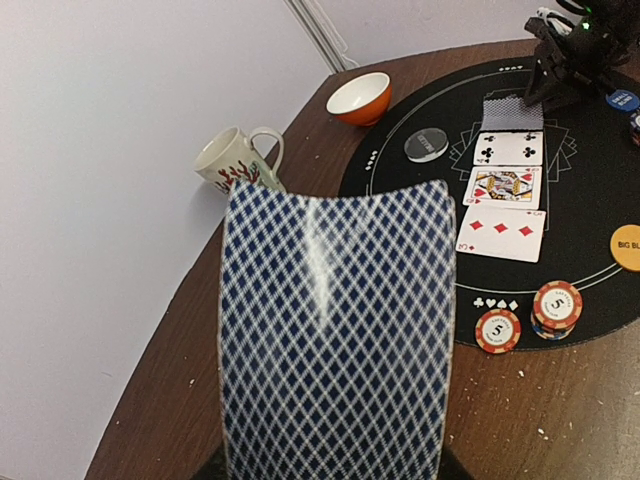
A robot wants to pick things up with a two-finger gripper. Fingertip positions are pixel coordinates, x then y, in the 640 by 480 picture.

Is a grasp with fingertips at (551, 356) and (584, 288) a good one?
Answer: Yes

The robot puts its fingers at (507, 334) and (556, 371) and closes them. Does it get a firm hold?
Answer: No

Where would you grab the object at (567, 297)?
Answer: [[521, 310], [591, 319]]

